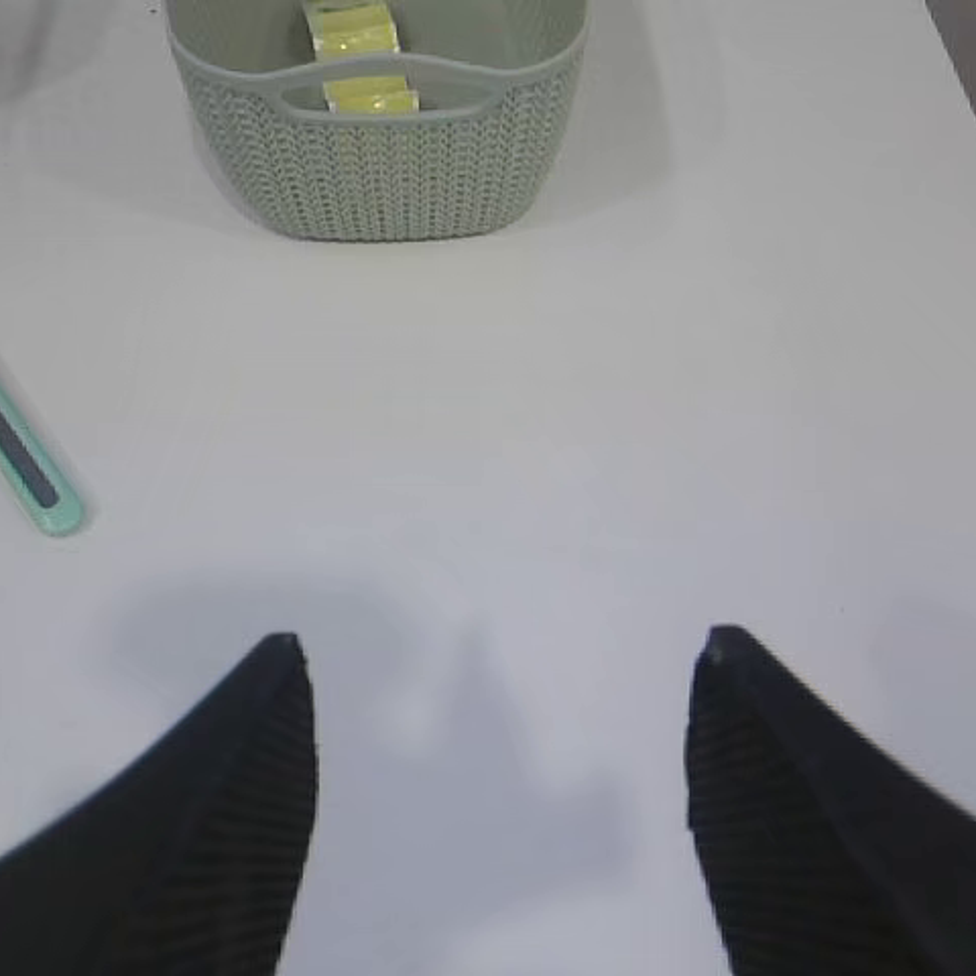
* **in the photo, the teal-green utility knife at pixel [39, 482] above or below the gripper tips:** above
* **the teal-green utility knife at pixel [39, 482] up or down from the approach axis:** down
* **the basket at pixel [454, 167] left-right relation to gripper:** left
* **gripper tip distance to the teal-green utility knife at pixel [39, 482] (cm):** 27
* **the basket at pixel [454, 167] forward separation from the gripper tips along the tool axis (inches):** 11
